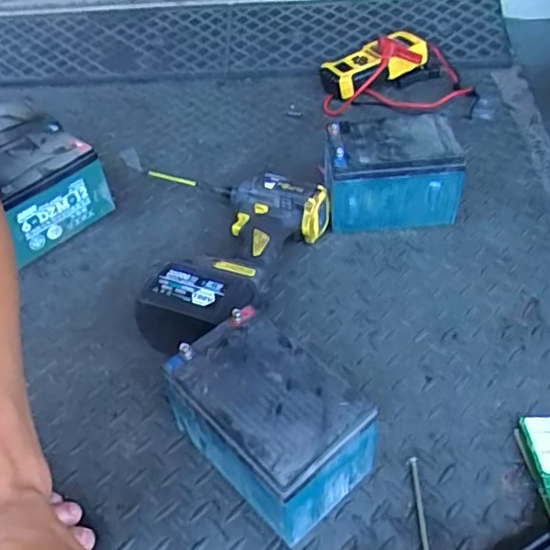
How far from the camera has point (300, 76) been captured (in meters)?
0.914

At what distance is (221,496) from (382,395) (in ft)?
0.579

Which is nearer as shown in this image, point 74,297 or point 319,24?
point 74,297

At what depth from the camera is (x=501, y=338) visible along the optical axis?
23.09 inches

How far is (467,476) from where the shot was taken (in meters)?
0.496

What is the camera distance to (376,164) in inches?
25.29

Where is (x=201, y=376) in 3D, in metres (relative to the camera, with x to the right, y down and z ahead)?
(-0.060, 0.082, 0.474)

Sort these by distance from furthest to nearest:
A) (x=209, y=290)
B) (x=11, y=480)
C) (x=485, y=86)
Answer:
(x=485, y=86), (x=209, y=290), (x=11, y=480)

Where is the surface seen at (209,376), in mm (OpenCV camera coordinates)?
(-53, 82, 473)

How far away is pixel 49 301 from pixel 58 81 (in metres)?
0.483

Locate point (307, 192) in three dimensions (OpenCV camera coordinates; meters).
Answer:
(0.037, -0.095, 0.675)

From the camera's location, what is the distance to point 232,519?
491mm

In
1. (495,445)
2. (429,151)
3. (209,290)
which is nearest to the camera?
(495,445)

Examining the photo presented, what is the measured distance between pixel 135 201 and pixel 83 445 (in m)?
0.355

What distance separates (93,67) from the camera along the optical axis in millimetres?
978

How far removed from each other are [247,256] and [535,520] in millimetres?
362

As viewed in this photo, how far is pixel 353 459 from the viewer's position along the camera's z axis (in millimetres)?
458

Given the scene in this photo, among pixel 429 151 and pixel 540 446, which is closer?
pixel 540 446

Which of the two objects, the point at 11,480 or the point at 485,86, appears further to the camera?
the point at 485,86

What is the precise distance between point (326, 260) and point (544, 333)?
0.246 meters

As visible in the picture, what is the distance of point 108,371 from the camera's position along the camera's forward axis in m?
0.604

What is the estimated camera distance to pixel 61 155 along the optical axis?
700 millimetres

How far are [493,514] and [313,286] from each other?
0.970ft
